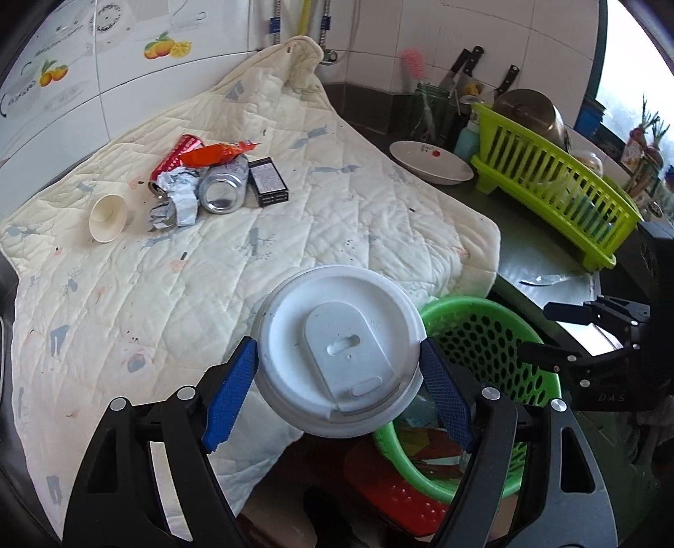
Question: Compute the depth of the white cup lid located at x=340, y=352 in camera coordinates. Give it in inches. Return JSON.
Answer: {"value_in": 4.4}

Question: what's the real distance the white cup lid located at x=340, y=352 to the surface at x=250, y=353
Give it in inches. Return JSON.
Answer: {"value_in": 1.6}

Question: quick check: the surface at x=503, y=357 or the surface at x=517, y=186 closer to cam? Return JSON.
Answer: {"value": "surface at x=503, y=357"}

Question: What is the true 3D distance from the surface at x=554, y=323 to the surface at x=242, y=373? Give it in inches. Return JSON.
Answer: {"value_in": 15.6}

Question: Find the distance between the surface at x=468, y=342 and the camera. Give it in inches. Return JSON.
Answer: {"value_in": 14.5}

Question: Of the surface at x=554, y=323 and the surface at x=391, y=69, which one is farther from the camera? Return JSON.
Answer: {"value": "surface at x=391, y=69"}

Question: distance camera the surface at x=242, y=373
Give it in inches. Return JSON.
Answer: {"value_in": 3.7}

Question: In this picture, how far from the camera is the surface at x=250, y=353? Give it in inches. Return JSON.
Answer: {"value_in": 4.2}

